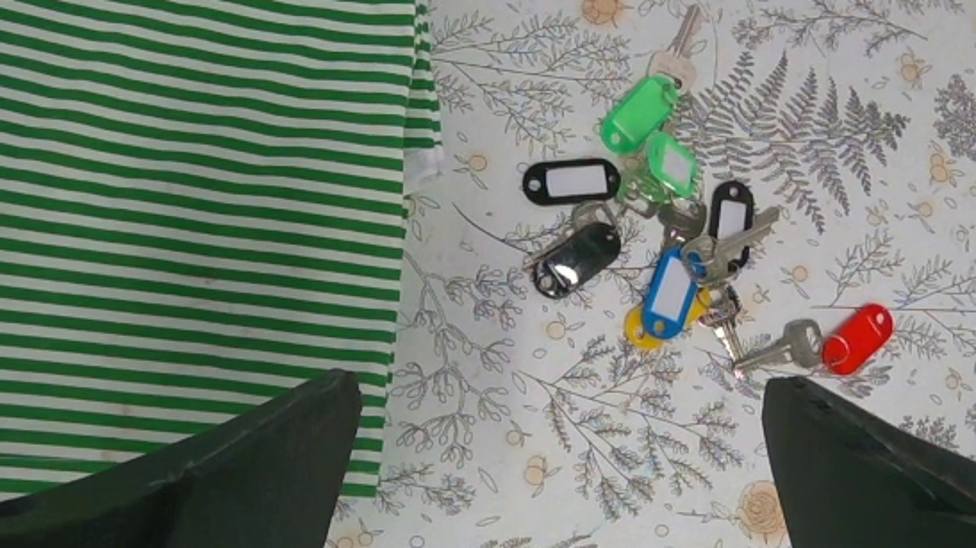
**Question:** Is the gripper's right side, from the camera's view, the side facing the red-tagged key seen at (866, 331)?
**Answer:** yes

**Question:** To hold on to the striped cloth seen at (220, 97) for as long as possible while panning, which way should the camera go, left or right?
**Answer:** left

